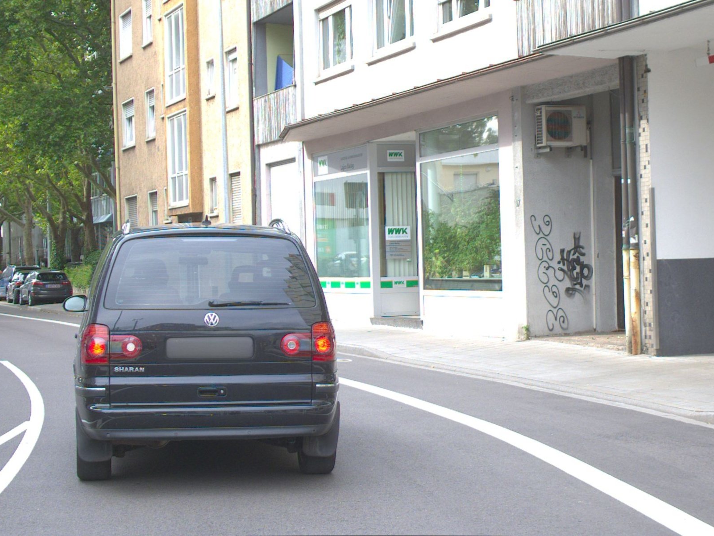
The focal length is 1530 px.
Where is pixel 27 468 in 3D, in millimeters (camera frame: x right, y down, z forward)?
(-2439, 1470, 11339)

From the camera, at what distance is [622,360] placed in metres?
19.5

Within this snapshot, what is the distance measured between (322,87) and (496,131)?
28.2 ft

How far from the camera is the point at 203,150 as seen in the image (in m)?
39.6

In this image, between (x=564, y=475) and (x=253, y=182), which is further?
(x=253, y=182)

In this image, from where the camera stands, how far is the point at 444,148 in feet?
85.0

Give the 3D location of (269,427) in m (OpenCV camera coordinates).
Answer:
(-0.53, 0.96, 9.25)

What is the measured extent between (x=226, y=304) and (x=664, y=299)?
10811 mm

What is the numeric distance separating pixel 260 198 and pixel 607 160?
1446cm

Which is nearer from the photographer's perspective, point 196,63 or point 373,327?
point 373,327

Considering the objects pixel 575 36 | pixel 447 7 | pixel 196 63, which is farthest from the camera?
pixel 196 63

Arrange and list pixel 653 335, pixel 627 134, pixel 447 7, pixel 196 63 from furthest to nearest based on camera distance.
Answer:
pixel 196 63 > pixel 447 7 > pixel 627 134 > pixel 653 335

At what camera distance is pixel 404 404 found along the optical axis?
15873mm

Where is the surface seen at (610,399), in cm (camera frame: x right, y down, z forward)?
(262, 135, 1580)

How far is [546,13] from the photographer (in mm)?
21858

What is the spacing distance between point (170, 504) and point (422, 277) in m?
21.4

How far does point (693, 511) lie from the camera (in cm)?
924

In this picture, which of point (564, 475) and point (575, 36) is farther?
point (575, 36)

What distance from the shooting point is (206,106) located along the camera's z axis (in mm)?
39682

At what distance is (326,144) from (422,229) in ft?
8.72

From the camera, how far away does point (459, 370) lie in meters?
20.2

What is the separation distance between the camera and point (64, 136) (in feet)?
175

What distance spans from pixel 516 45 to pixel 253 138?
14117 mm
